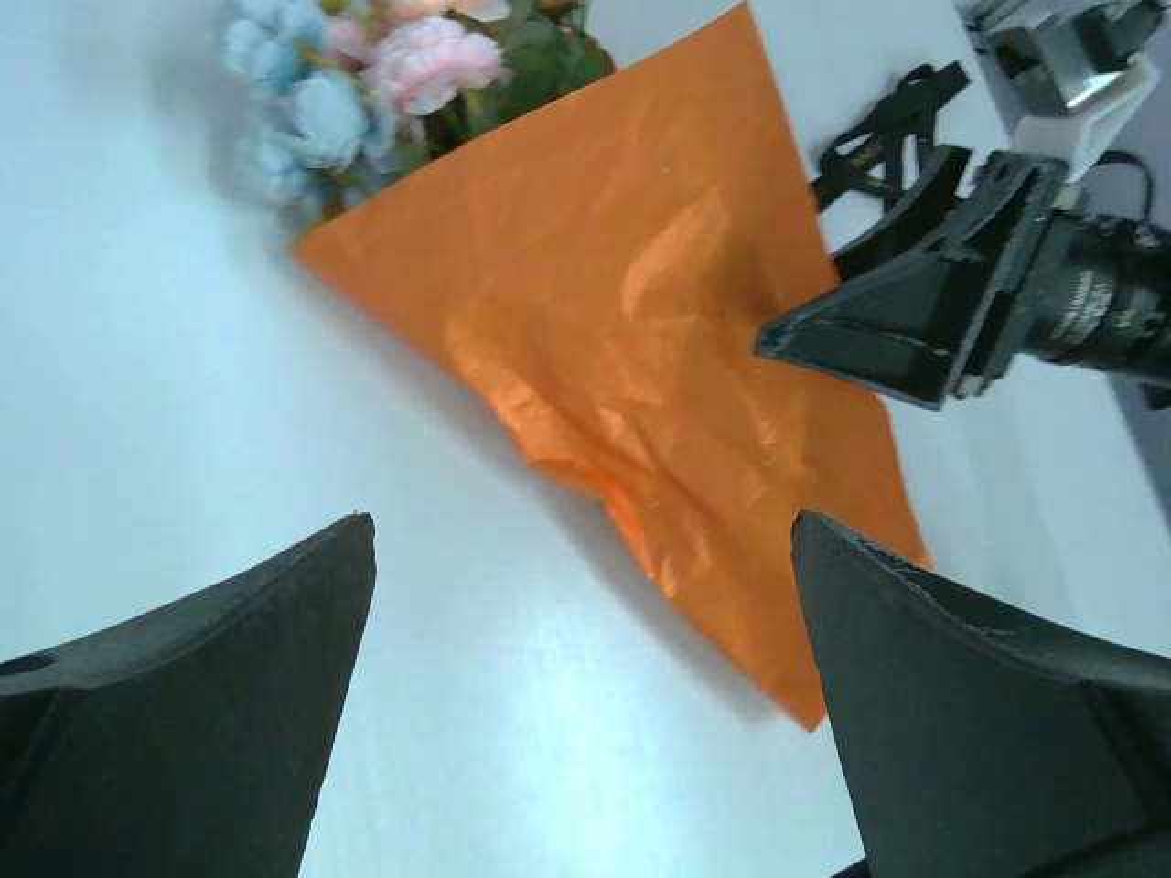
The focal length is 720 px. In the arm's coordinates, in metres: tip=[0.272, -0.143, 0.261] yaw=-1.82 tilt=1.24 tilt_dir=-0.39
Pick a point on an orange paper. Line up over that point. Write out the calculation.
Orange paper: pixel (591, 264)
Going straight down, the gripper lands at: (414, 625)
Offset right in the picture ≈ 0.056 m
Offset up in the picture ≈ 0.158 m
Picture right, in the arm's axes = (cos(yaw), sin(yaw)) = (cos(-1.82), sin(-1.82)) = (-0.247, -0.969)
Picture up, in the arm's axes = (-sin(yaw), cos(yaw)) = (0.969, -0.247)
Move = offset right × picture right + offset up × picture up = 0.056 × (-0.247, -0.969) + 0.158 × (0.969, -0.247) = (0.139, -0.093) m
New position = tip + move = (0.272, -0.143) + (0.139, -0.093) = (0.411, -0.236) m
Length of the move = √(0.139² + (-0.093)²) = 0.167 m
Lined up already (within 0.02 m)? 0.167 ≥ 0.02, so no
